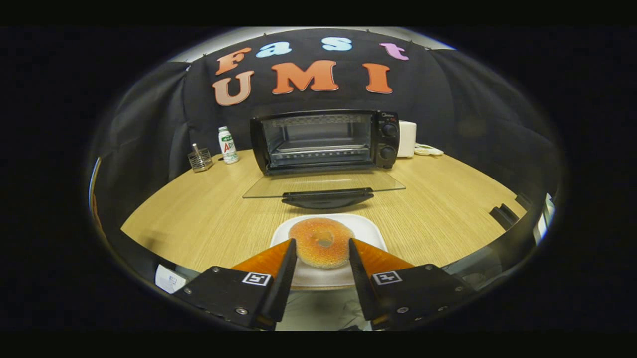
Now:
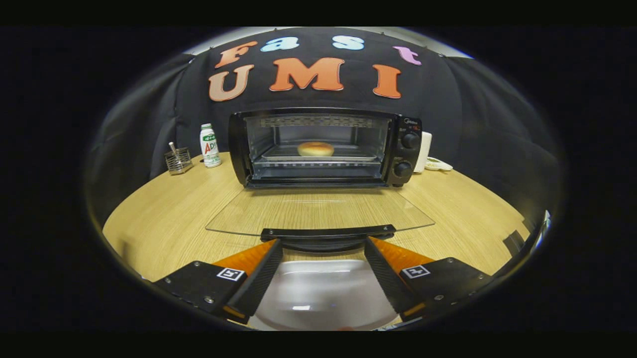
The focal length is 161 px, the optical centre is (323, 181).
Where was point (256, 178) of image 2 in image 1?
[273, 166]
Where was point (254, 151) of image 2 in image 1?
[270, 146]
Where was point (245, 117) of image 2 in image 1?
[261, 120]
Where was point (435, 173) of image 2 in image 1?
[426, 157]
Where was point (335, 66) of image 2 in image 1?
[328, 68]
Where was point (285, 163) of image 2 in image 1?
[295, 154]
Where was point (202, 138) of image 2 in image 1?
[221, 139]
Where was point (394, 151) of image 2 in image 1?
[378, 139]
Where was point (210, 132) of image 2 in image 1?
[227, 133]
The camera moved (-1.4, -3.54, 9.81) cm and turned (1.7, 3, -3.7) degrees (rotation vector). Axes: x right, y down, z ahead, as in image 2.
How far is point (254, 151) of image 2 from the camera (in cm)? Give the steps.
Same point in image 1: (270, 146)
Lens distortion: too large to triangulate
Depth by eye ≈ 30.4 cm
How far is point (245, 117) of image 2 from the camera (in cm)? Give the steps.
Same point in image 1: (261, 120)
Lens distortion: too large to triangulate
Depth by eye ≈ 24.1 cm
